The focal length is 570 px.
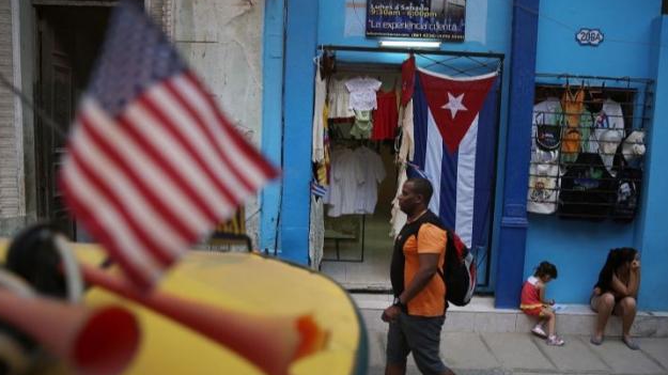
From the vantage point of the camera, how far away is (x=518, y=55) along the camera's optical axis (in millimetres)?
6126

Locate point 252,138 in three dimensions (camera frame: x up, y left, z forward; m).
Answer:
(0.54, 0.89, 6.22)

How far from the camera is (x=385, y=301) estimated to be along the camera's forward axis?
20.8 feet

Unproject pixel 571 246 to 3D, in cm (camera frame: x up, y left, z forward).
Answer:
(-67, -272, 651)

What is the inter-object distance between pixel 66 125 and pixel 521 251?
5.71 meters

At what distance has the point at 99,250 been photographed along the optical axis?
8.34 feet

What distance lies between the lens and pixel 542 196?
20.6 feet

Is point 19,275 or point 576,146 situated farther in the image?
point 576,146

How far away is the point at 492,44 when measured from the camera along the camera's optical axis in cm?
639

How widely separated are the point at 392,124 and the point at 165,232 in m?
5.25

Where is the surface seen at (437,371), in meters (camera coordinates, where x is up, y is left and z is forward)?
(-1.31, -0.74, 4.06)

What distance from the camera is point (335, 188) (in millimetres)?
6992

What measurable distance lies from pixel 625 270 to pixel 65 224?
6.69 metres

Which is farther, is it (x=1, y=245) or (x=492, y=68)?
(x=492, y=68)

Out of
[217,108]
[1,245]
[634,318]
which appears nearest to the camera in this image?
[217,108]

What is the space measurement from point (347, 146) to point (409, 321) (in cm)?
330

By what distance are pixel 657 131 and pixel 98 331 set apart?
21.5 feet

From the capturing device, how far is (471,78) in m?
6.07

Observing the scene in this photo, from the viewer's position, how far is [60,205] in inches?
285

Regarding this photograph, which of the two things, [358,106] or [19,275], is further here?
[358,106]

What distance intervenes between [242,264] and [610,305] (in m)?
4.77

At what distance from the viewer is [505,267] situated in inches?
247

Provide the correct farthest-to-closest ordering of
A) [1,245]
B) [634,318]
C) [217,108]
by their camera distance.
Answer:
[634,318] → [1,245] → [217,108]
